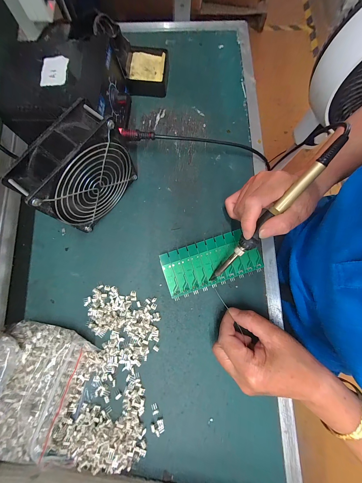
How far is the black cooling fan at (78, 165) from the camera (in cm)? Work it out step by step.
Edge pixels: (113, 118), (35, 209)
Physical size: about 14.9 cm
Size in pixels = sqrt((113 - 35)^2 + (209 - 118)^2) = 120 px
Focal length: about 190 px
Distance from the camera = focal length * physical size / size in pixels = 190 * 14.9 / 120 = 23.6 cm
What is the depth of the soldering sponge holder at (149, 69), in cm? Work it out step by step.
Edge pixels: (147, 47), (147, 96)
Physical size: about 8.4 cm
Size in pixels = 96 - 47 = 49 px
Distance from the camera = focal length * physical size / size in pixels = 190 * 8.4 / 49 = 32.6 cm
